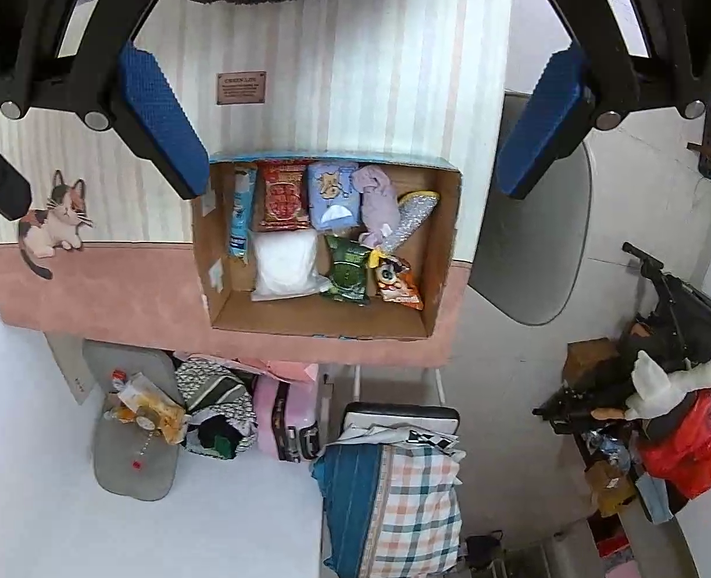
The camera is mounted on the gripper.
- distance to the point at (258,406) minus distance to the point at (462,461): -97 cm
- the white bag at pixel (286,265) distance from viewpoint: 52 cm
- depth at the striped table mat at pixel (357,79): 44 cm
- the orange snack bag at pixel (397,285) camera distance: 54 cm
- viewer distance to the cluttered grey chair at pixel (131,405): 109 cm
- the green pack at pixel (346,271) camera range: 54 cm
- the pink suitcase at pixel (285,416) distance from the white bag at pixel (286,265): 79 cm
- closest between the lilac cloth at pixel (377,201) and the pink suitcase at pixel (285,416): the lilac cloth
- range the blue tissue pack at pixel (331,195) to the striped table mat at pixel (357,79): 18 cm
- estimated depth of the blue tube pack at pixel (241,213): 50 cm
